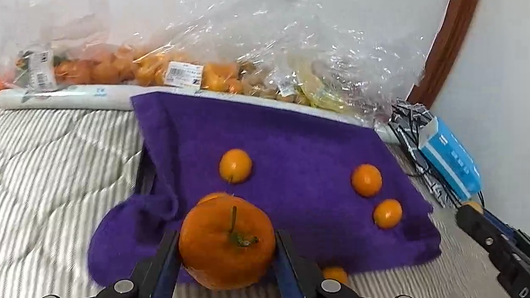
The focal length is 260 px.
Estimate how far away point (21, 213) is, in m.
0.189
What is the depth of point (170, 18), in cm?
34.5
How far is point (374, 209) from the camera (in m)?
0.283
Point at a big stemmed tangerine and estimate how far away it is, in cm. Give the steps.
Pixel: (228, 244)
Endpoints: (183, 222), (269, 266)
Size in pixels = √((269 - 183)² + (266 - 222)²) = 97 px
True size ≈ 3.9 cm
Depth = focal length × true size / size in pixels = 260 × 3.9 / 97 = 10.5 cm
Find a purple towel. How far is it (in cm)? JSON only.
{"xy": [286, 139], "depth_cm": 33.7}
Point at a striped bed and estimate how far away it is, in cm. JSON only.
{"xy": [32, 181], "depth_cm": 21.5}
